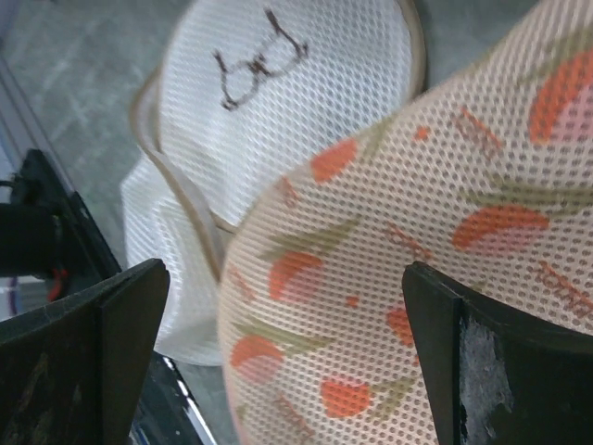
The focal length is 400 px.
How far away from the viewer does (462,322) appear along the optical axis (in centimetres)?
9.5

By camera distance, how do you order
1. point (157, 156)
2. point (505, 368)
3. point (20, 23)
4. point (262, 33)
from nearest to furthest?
1. point (505, 368)
2. point (262, 33)
3. point (157, 156)
4. point (20, 23)

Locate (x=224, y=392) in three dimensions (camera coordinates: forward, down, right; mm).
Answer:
(256, 108, -46)

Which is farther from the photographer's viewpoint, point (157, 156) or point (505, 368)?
point (157, 156)

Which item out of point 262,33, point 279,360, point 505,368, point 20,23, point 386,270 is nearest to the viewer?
point 505,368

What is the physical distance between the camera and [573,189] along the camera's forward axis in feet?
0.395

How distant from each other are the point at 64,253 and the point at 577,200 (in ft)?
1.198

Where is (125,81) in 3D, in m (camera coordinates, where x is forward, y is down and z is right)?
(0.328, -0.116, -0.140)

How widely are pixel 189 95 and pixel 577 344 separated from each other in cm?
22.1

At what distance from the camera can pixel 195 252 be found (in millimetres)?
208

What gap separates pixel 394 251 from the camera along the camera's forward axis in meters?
0.152

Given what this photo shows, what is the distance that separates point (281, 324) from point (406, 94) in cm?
12.0

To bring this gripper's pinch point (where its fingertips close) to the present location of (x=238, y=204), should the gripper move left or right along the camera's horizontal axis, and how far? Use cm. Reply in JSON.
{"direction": "left", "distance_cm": 2.6}

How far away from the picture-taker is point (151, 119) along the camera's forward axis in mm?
249

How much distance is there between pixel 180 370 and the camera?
27.9 centimetres

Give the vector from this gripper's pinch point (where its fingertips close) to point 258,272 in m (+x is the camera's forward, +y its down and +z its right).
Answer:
(0.031, 0.004, -0.012)

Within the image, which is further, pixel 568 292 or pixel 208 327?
pixel 208 327

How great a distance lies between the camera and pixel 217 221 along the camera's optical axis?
217 millimetres

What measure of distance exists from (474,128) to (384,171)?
3.4cm

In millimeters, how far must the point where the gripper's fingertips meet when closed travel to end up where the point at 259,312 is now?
40

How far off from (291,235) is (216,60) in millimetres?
121

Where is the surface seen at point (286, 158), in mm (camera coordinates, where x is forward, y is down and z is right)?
(204, -32, -5)

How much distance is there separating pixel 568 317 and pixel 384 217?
6.8 centimetres

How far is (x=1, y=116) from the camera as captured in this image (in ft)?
1.500

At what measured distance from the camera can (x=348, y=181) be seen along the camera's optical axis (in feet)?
0.510

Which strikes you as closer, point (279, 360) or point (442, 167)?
point (442, 167)

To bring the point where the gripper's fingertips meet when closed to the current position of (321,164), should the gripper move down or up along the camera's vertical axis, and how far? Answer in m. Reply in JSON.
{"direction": "up", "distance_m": 0.041}
